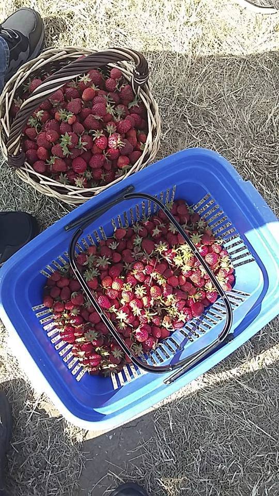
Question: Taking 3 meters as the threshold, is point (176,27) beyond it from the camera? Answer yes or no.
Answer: No.

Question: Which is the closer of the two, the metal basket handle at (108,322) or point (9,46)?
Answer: Going with the metal basket handle at (108,322).

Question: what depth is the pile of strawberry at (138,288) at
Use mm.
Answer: Roughly 1217 millimeters from the viewpoint.

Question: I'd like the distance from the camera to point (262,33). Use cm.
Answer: 139.4 centimeters or so.

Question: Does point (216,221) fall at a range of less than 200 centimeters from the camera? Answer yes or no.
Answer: Yes.

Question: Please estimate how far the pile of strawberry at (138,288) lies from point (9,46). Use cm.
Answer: approx 50.6 centimeters

